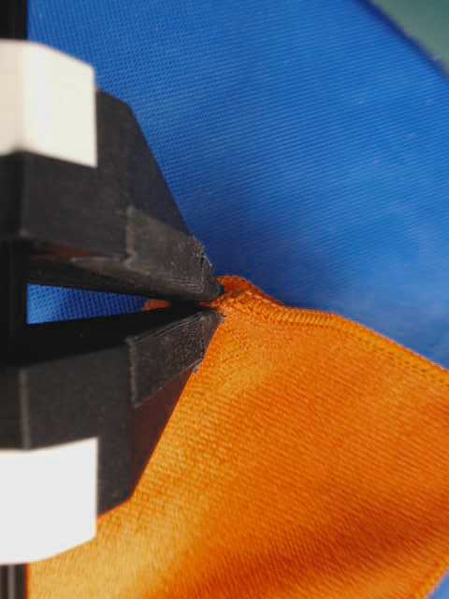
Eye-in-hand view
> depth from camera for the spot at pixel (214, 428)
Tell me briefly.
The camera is 19.8 cm from the spot at pixel (214, 428).
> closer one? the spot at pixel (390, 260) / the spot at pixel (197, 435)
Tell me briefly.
The spot at pixel (197, 435), by the look of it.
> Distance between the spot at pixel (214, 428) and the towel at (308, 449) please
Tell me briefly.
About 3.6 cm apart.
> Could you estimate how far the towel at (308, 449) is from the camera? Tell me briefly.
That's 20.8 cm.
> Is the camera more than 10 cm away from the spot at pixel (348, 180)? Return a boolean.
true
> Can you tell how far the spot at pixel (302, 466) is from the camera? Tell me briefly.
20.8 cm from the camera.
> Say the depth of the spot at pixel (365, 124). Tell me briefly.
About 23.0 cm from the camera.
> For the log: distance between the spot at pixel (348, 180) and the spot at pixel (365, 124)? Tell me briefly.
Somewhere around 2.3 cm.
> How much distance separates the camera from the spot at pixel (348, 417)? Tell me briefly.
The depth is 20.9 cm.
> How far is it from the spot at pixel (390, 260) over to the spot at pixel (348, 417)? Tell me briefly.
I'd say 6.6 cm.
